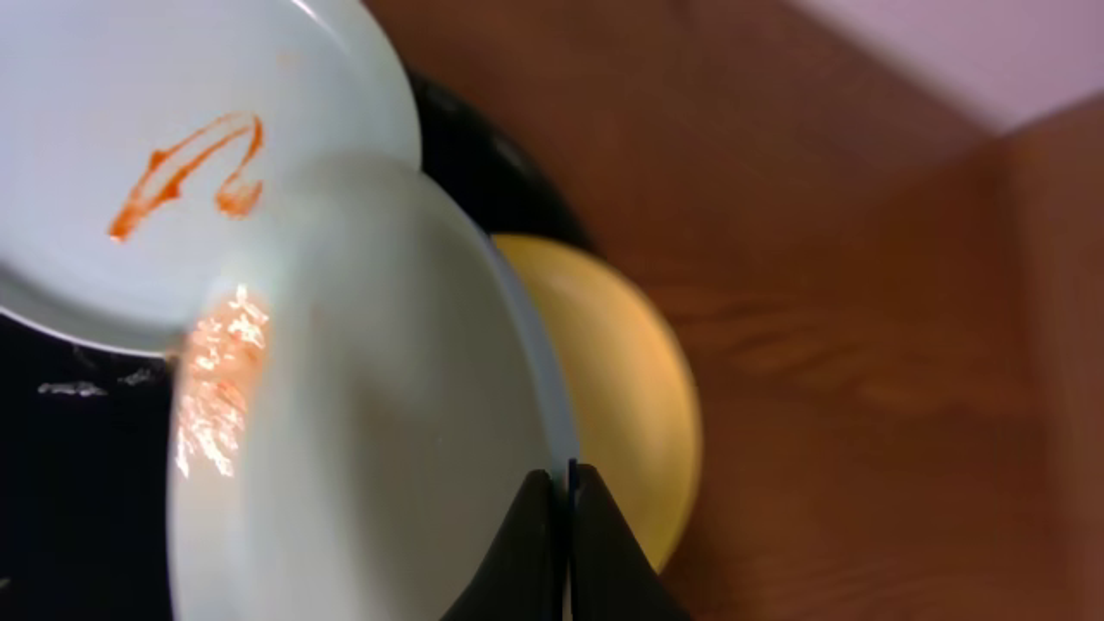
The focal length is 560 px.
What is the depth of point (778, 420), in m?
0.367
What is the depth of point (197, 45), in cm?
24.5
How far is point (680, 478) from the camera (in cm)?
28.1
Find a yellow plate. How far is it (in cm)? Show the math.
Pixel: (630, 382)
Edges: (567, 246), (682, 529)
Apparent size = √((682 - 567)² + (529 - 246)²) = 305 px
Actual size ≈ 15.0 cm
Distance = focal length × actual size / apparent size = 560 × 15.0 / 305 = 27.5 cm
